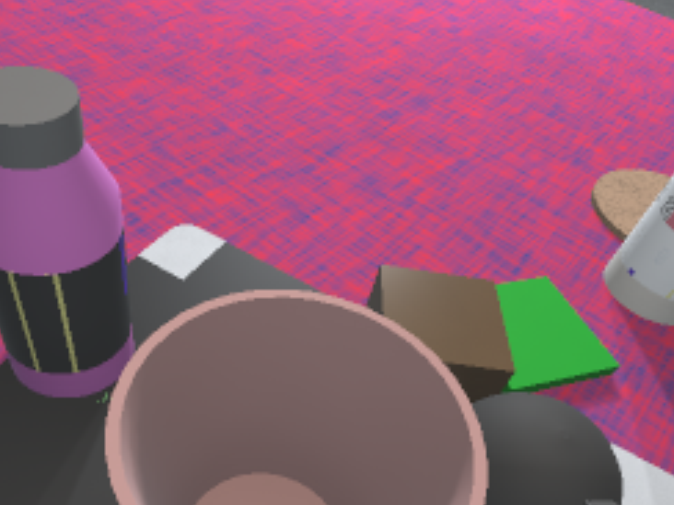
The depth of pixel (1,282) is 0.17 m.
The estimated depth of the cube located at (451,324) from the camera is 0.22 m.
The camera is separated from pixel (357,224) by 0.32 m.
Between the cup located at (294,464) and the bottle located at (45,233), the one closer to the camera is the bottle.
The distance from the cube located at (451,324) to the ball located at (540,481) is 0.07 m.
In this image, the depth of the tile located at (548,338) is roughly 0.28 m.
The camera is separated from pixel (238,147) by 0.36 m.
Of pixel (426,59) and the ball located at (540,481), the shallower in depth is the ball located at (540,481).
